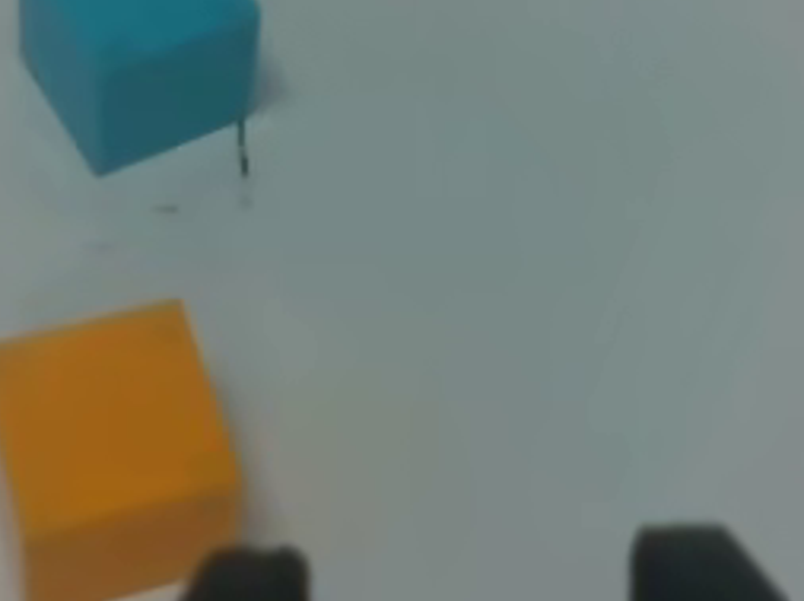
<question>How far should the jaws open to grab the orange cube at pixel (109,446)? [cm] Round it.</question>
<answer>The real width of the orange cube at pixel (109,446) is roughly 4 cm.</answer>
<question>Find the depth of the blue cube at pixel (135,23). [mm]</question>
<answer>From the viewpoint of this photo, the blue cube at pixel (135,23) is 411 mm away.</answer>
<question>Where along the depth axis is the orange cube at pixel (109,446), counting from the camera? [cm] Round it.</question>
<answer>The orange cube at pixel (109,446) sits 35 cm from the camera.</answer>
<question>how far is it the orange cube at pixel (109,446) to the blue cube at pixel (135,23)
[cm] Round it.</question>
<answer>Going straight from the orange cube at pixel (109,446) to the blue cube at pixel (135,23) covers 10 cm.</answer>
